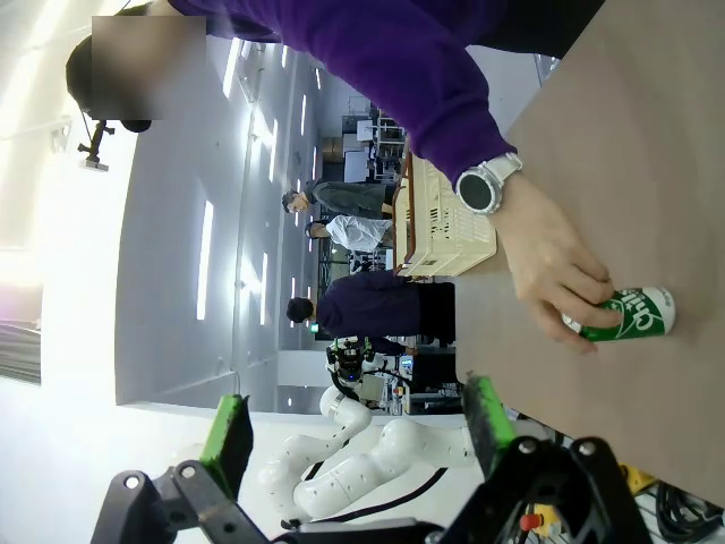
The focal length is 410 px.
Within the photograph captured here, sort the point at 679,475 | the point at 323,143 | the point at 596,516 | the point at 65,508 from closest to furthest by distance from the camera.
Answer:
the point at 596,516 → the point at 679,475 → the point at 65,508 → the point at 323,143

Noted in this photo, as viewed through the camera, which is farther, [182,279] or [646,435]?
[182,279]

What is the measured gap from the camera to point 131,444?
194.5cm

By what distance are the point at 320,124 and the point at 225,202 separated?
251.8 centimetres

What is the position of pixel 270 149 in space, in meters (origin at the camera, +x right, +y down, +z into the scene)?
(-1.185, -1.707, 5.040)

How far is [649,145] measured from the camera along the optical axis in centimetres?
37.0

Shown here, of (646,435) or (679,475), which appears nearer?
(679,475)

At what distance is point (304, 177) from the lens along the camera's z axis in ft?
18.656

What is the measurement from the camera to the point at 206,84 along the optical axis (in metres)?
3.246

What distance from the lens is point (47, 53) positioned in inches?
90.01

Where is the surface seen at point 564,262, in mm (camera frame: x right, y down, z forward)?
(181, -16, 332)

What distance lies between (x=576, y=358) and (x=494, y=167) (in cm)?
35.6

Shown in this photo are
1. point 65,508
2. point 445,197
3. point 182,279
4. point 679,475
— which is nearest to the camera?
point 679,475

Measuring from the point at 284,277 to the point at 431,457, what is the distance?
5.277 meters

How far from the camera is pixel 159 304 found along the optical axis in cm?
267.9

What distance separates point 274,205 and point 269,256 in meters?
0.698

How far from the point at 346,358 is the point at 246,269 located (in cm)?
353.9

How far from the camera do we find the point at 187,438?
1.963 m

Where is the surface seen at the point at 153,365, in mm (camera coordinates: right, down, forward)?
(-1438, 590, 2536)

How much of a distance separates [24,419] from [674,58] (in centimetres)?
321.8

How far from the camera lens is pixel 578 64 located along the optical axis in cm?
50.2

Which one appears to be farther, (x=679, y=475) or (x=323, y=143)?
(x=323, y=143)

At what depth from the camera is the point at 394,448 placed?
3.199 ft
